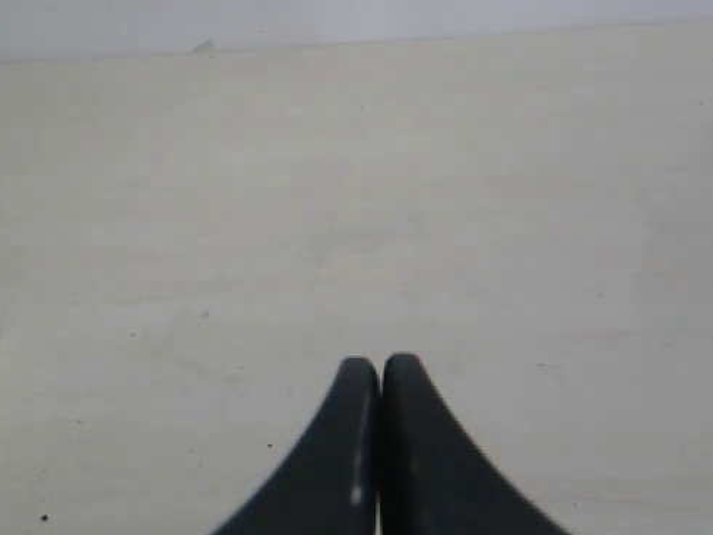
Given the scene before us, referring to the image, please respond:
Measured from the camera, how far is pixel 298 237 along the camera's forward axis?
17.86 inches

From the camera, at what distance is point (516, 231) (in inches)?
17.14

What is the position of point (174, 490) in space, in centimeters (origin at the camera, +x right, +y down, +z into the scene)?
(-7.8, 9.6, 32.5)

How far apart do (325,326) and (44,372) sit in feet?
0.481

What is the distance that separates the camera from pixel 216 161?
537mm

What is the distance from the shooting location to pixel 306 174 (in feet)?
1.673

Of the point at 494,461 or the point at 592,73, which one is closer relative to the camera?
the point at 494,461

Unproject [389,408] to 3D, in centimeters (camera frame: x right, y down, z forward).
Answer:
(0.4, 1.9, 9.9)

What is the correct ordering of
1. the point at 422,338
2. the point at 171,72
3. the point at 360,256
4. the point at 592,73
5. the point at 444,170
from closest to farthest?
the point at 422,338 → the point at 360,256 → the point at 444,170 → the point at 592,73 → the point at 171,72

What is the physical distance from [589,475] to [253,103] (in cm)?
41.9

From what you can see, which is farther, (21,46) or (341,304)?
(21,46)

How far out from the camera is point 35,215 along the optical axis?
1.658ft

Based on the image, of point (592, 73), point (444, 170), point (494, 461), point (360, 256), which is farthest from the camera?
point (592, 73)

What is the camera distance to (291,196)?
49.0cm

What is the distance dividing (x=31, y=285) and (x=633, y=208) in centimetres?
37.0

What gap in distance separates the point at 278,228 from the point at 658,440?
25.4 centimetres

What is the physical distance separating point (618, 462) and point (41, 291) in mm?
332

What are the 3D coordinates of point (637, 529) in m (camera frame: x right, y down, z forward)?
(0.109, 0.101, 0.286)

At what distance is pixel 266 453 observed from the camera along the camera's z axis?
334mm

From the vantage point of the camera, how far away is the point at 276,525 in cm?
7.3

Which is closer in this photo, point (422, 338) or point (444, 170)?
point (422, 338)

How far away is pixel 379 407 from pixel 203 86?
0.588 m

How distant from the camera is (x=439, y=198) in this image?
18.54 inches
